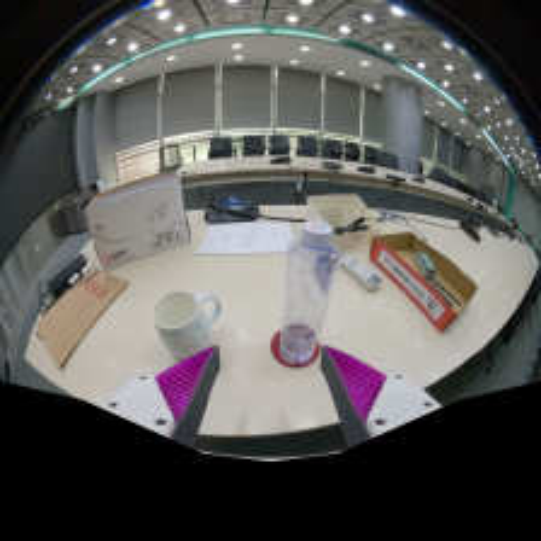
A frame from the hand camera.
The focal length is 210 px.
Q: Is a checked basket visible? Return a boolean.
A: false
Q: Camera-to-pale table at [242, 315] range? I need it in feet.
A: 1.4
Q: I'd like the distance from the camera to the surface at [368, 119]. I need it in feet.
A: 15.1
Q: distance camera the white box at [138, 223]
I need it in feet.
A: 1.7
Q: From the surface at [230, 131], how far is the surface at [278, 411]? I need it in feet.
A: 17.6
